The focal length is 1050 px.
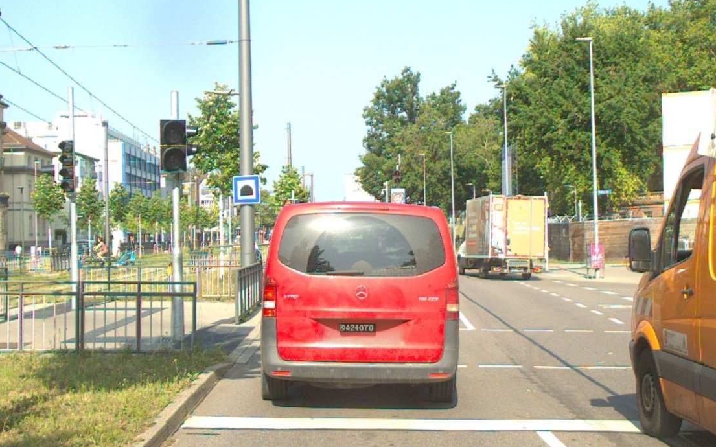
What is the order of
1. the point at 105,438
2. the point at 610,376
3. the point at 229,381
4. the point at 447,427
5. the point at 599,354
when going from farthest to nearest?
the point at 599,354
the point at 610,376
the point at 229,381
the point at 447,427
the point at 105,438

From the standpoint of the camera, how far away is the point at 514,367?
508 inches

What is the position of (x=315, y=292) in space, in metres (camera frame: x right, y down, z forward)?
(-0.36, 0.57, 9.02)

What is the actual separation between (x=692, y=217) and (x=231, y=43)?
17.3m

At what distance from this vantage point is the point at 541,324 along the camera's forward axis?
19.1m

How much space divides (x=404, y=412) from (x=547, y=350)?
19.3ft

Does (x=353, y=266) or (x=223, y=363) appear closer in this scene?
(x=353, y=266)

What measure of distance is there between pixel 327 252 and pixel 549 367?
4.86 metres

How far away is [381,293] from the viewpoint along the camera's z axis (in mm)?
9040

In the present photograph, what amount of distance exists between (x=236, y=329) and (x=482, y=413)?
27.9ft

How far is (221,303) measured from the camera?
2412cm

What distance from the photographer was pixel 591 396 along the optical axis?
10494 millimetres

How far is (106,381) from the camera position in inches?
412

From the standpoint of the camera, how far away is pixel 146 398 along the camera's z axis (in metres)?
9.41

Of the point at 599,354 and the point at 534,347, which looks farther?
the point at 534,347

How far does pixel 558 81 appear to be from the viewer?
71417 millimetres

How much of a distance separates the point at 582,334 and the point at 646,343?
8.64 metres

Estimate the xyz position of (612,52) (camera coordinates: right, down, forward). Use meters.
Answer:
(18.08, -11.61, 74.47)

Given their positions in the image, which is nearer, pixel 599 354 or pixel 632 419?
pixel 632 419

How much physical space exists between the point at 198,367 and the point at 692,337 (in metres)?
5.89

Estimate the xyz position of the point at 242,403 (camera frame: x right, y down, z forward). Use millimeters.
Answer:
(-1078, 1610, 9799)

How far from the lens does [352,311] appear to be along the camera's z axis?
906cm

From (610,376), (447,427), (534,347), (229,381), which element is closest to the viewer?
(447,427)
